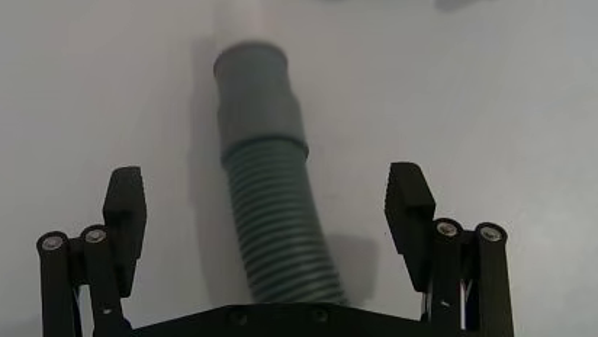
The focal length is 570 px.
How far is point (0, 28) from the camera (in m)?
0.235
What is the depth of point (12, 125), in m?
0.215
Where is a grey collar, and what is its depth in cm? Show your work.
Location: (254, 80)
Edges: (218, 105), (294, 99)
Size in pixels = sqrt((294 - 218)**2 + (105 - 99)**2) = 76 px
Real size ~ 2.6 cm
Distance = focal length * real size / size in pixels = 570 * 2.6 / 76 = 19.5 cm
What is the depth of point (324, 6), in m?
0.244
